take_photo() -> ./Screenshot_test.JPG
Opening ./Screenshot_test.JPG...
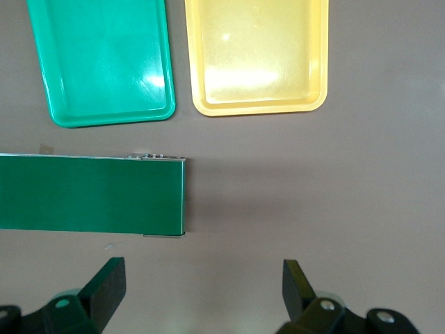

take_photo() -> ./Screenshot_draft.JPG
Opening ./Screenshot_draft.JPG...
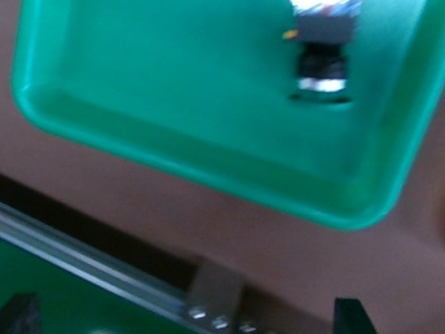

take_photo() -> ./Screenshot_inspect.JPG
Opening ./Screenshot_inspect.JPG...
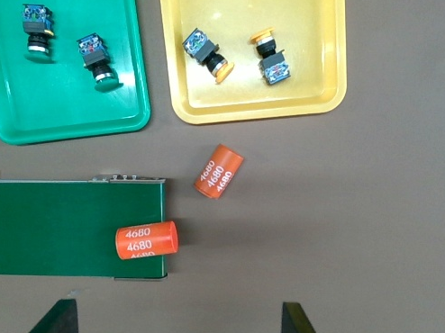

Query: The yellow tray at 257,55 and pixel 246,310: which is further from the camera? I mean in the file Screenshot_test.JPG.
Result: I'd go with pixel 246,310.
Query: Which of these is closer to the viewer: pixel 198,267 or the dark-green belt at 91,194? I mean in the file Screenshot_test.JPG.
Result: Pretty sure it's the dark-green belt at 91,194.
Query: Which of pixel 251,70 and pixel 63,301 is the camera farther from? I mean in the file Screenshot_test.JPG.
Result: Pixel 251,70 is deeper.
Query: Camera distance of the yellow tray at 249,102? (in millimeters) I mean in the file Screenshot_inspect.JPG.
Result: I'd say 562 millimetres.
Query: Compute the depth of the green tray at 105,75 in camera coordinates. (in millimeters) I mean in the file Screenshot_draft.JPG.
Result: Around 332 millimetres.
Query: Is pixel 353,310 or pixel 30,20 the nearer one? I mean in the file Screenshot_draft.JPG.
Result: Pixel 353,310 is in front.
